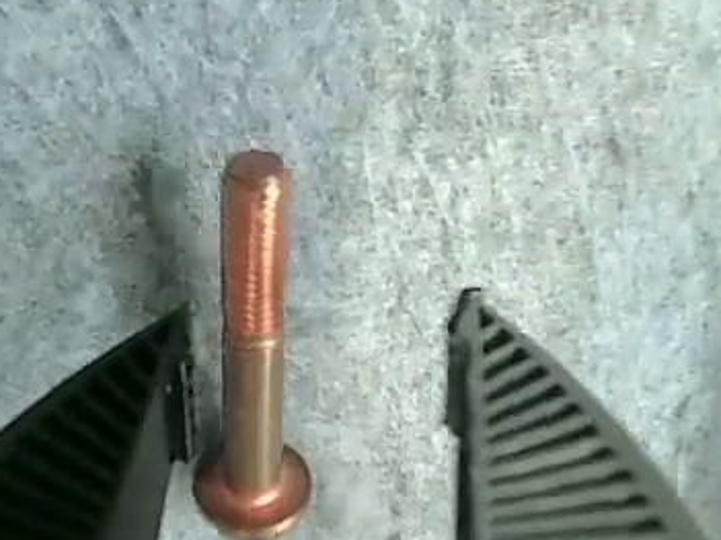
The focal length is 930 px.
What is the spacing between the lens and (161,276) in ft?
0.484

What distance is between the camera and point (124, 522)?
3.94 inches

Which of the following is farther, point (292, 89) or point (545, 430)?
point (292, 89)

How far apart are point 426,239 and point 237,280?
0.156 feet

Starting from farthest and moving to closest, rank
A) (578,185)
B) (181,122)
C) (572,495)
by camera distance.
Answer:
(578,185), (181,122), (572,495)

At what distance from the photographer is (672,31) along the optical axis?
157 millimetres

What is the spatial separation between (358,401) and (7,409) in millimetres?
62

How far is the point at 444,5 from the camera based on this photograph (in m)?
0.142

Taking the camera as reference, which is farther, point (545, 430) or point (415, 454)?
point (415, 454)

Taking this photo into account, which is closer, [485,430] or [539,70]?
[485,430]

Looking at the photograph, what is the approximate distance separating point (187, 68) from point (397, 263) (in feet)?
0.168

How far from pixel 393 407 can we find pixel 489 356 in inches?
2.46

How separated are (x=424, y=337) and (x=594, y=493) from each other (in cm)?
8.0

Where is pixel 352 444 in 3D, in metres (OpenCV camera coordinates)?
(-0.002, 0.032, 0.177)

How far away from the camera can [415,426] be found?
7.09 inches

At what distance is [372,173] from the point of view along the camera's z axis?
0.151 m

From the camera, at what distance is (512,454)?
0.322ft

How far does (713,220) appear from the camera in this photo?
0.589ft

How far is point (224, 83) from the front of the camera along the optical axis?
0.445 ft

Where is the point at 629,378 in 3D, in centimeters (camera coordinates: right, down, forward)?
(5.2, 2.1, 19.2)

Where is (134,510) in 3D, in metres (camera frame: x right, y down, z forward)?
(-0.025, 0.027, 0.104)

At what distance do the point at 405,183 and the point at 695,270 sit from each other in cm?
6.4

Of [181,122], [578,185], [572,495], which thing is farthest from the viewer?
[578,185]
